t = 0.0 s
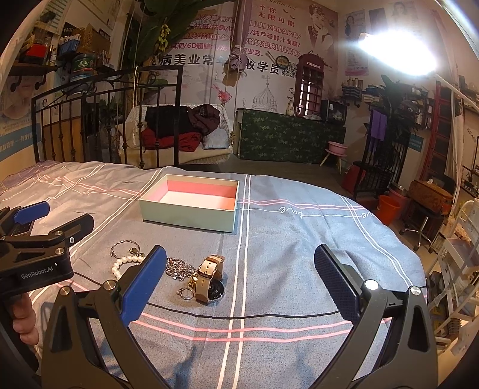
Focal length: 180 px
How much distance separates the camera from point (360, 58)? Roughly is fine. 7 ft
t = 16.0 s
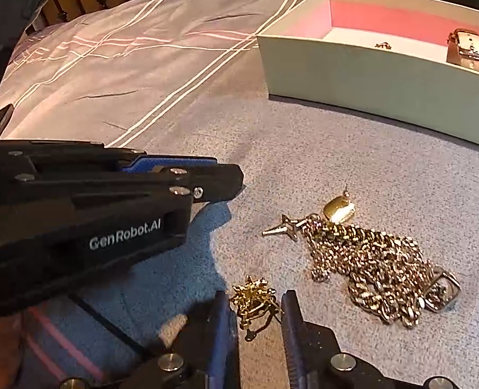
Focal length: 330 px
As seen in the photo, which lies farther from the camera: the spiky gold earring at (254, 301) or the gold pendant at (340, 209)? the gold pendant
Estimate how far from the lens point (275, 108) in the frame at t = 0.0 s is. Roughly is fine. 9 ft
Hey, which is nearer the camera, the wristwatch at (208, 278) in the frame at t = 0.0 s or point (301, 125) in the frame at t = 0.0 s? the wristwatch at (208, 278) in the frame at t = 0.0 s
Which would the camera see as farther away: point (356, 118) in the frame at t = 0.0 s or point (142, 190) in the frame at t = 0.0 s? point (356, 118) in the frame at t = 0.0 s
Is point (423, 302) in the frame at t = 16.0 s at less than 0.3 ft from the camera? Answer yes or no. no
